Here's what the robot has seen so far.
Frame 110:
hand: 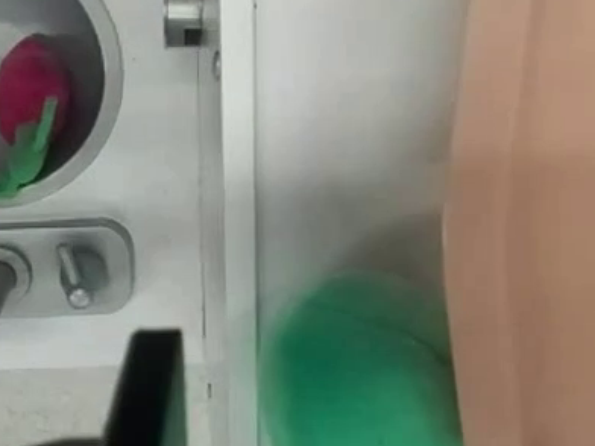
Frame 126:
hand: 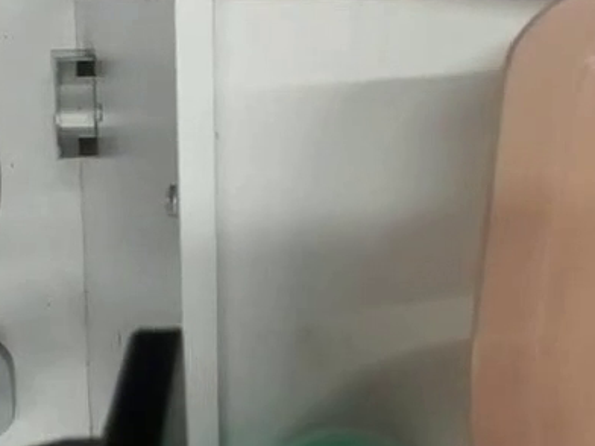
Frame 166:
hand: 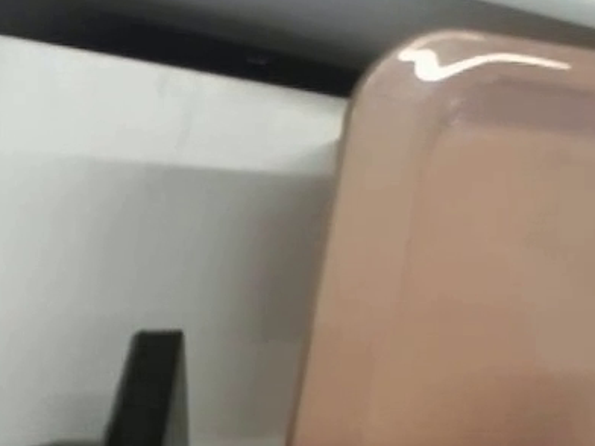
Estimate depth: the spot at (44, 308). Around 0.211 meters
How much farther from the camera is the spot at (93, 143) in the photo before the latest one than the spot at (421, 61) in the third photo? 0.328 meters
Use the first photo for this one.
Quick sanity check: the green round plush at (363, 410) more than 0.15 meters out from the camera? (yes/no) Yes
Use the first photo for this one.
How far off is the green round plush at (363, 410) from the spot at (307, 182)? Around 0.070 meters
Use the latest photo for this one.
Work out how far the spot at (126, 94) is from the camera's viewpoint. Around 0.219 meters
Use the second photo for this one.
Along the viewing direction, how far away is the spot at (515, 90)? Around 0.196 meters
